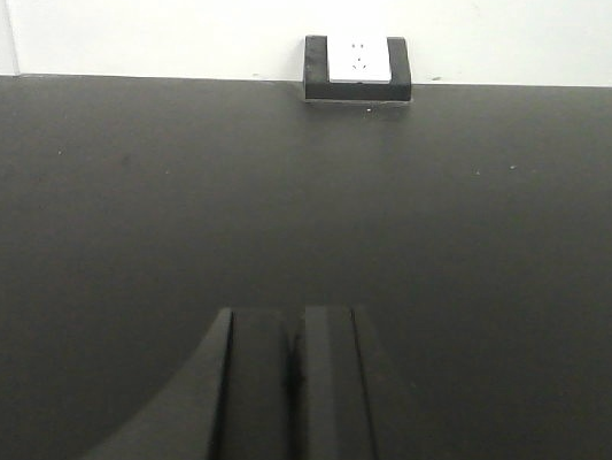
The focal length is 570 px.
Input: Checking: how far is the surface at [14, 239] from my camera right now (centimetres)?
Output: Roughly 44.1 centimetres
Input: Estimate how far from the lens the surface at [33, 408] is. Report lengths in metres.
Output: Roughly 0.302 metres
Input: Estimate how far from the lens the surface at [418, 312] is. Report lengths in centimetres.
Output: Roughly 38.8 centimetres
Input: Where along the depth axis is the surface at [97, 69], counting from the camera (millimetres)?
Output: Roughly 828 millimetres
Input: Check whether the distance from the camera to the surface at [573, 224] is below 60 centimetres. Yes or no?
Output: Yes
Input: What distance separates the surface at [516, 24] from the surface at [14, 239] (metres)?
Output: Roughly 0.723 metres
